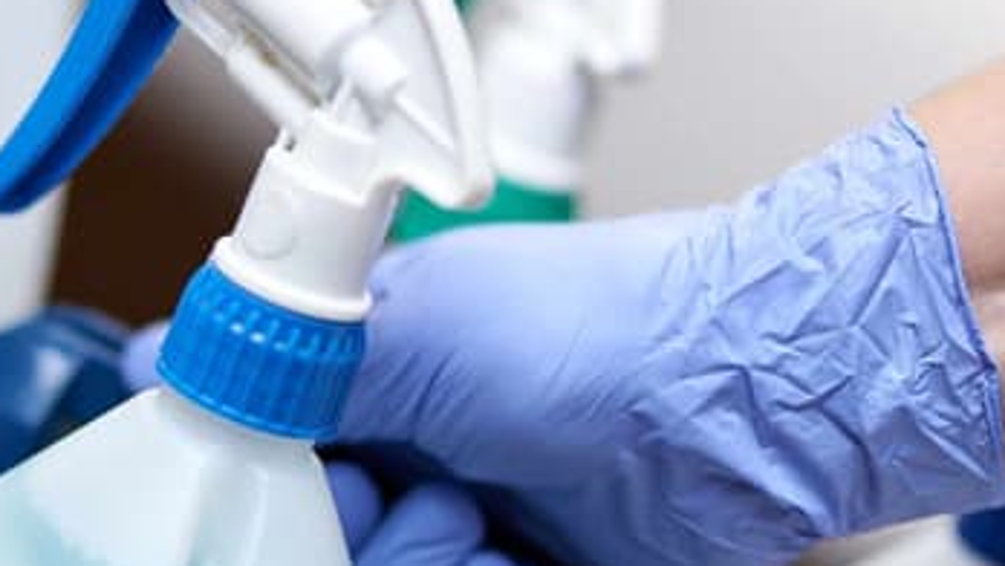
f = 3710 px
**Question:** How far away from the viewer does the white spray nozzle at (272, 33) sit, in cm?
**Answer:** Roughly 68 cm.

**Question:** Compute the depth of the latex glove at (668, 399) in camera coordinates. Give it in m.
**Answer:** Roughly 0.77 m.

